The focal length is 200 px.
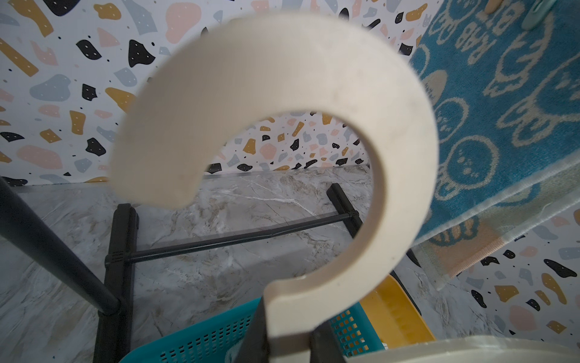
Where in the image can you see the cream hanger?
[282,94]

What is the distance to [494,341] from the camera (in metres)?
0.133

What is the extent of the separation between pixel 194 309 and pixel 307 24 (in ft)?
1.457

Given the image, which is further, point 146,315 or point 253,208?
point 253,208

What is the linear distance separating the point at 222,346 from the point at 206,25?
50.6 centimetres

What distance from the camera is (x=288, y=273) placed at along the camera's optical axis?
466mm

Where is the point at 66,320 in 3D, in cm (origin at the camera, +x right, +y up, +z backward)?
(-33.8, -18.9, -31.1)

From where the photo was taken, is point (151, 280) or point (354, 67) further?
point (151, 280)

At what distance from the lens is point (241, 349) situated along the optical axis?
6.4 cm

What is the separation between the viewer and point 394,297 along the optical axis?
0.456 metres

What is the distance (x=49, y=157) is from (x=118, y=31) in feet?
0.865

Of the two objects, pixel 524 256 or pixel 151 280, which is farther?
pixel 524 256

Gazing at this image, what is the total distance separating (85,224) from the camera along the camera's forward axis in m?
0.408

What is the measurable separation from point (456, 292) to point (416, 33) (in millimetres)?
675

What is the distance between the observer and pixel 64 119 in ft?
1.164

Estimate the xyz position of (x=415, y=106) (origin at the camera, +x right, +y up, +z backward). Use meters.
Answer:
(0.029, 0.017, -0.045)

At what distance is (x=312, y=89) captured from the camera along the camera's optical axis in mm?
42

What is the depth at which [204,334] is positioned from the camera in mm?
280
